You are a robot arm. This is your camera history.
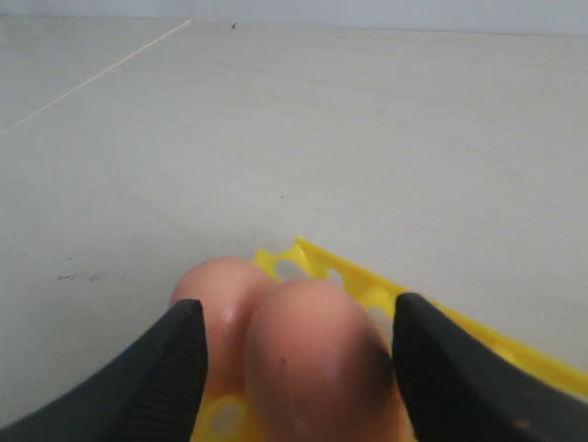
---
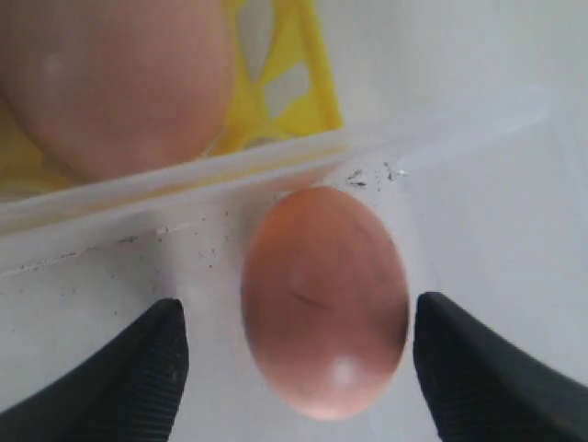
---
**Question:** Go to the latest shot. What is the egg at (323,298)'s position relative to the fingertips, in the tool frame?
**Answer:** right: 0.2 in, up: 0.8 in and back: 0.6 in

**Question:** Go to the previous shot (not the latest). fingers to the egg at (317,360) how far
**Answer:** 0.6 in

